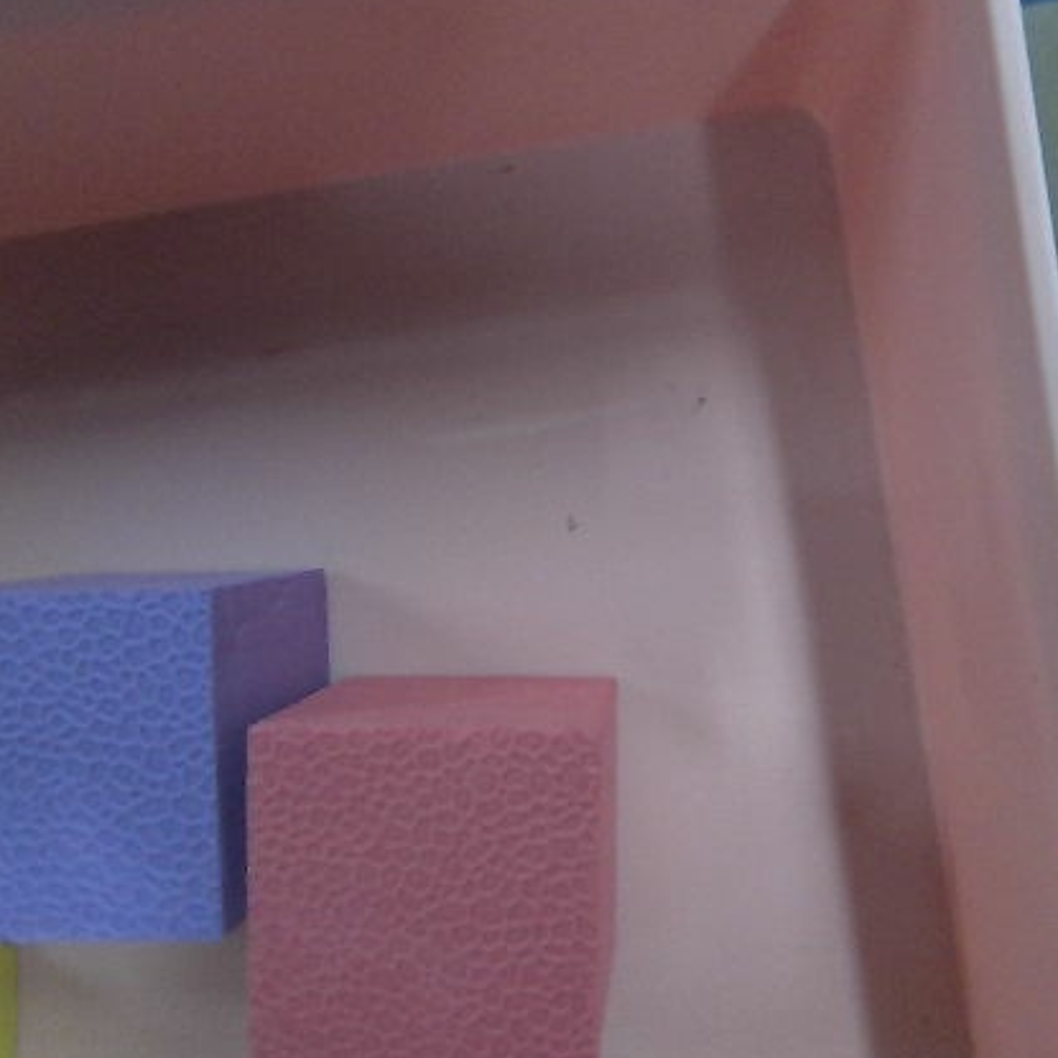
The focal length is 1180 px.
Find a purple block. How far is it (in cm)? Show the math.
Position in the image: (72, 715)
Endpoints: (104, 578), (111, 940)
Span in the image = sqrt((111 - 104)^2 + (940 - 578)^2) = 362 px
Real span: about 6.3 cm
Distance = focal length * real span / span in the image = 1180 * 6.3 / 362 = 20.5 cm
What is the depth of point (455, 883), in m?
0.201
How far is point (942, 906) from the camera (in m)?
0.259
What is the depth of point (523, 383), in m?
0.265
